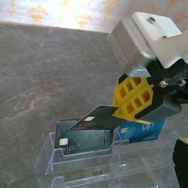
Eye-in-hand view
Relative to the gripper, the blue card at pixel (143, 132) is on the right.
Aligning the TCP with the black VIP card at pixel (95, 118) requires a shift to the right.
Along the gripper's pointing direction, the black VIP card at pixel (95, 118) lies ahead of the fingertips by 5.4 inches.
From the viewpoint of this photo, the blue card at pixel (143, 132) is 12.9 inches away.
